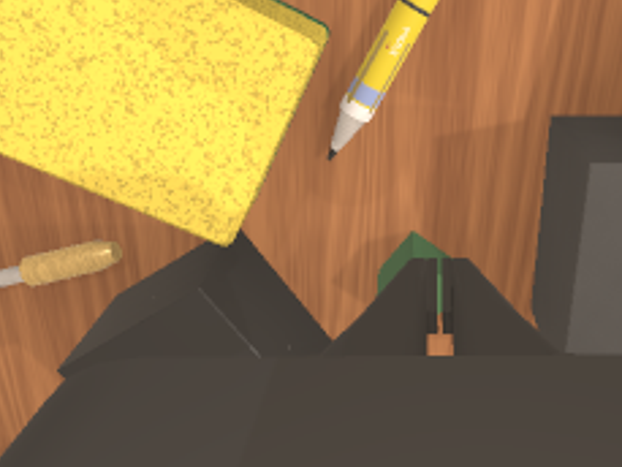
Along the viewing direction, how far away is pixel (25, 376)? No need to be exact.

0.29 meters

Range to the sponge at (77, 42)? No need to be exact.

0.18 meters

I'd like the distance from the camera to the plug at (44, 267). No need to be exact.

0.25 meters

